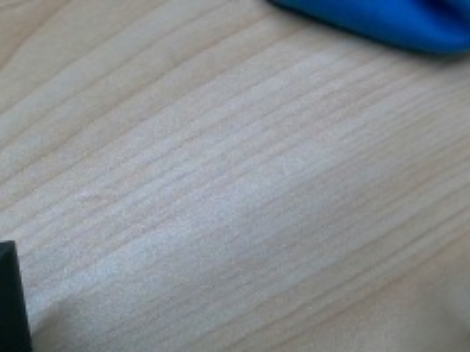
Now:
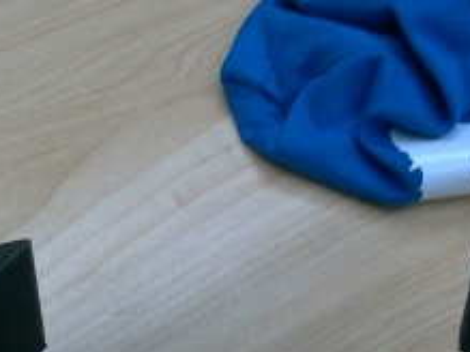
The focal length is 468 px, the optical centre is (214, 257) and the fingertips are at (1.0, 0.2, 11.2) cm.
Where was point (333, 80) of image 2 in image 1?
out of view
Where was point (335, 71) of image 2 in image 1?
out of view
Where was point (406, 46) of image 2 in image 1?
out of view
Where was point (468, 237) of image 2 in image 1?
out of view
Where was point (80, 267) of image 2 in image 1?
[48, 138]
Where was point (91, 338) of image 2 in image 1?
[64, 220]
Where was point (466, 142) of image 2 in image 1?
out of view
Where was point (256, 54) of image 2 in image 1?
out of view
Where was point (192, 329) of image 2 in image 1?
[194, 207]
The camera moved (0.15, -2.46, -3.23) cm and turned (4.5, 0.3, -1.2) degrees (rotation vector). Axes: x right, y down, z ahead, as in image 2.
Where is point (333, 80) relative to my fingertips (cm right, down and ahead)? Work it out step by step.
Match in image 1: out of view, so can't triangulate
Depth ≈ 15.9 cm
Right of the camera = (x - centre x) × depth / focal length = (333 - 214) × 15.9 / 468 = 4.0 cm
Down from the camera = (y - centre y) × depth / focal length = (80 - 257) × 15.9 / 468 = -6.0 cm
From the fingertips = (right, down, depth) - fingertips = (4.0, -6.0, 15.9) - (1.0, 0.2, 11.2) = (3.0, -6.2, 4.7) cm
Would closing now pinch that exact spot? no
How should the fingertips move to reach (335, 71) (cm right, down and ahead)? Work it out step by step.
Match in image 1: out of view, so can't triangulate
Depth ≈ 15.7 cm
Right of the camera = (x - centre x) × depth / focal length = (335 - 214) × 15.7 / 468 = 4.1 cm
Down from the camera = (y - centre y) × depth / focal length = (71 - 257) × 15.7 / 468 = -6.2 cm
From the fingertips = (right, down, depth) - fingertips = (4.1, -6.2, 15.7) - (1.0, 0.2, 11.2) = (3.1, -6.4, 4.5) cm
Would closing now pinch that exact spot? no
